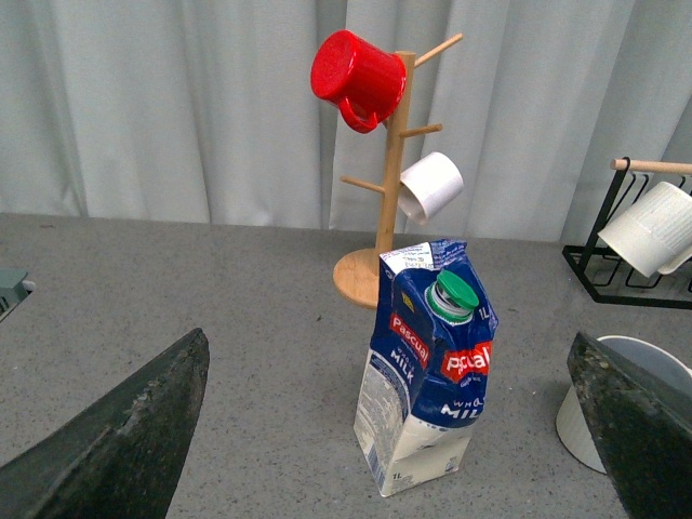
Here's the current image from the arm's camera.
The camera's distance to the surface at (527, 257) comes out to 26 in.
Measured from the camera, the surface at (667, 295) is 24 in away.
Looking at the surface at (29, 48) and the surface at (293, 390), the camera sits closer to the surface at (293, 390).
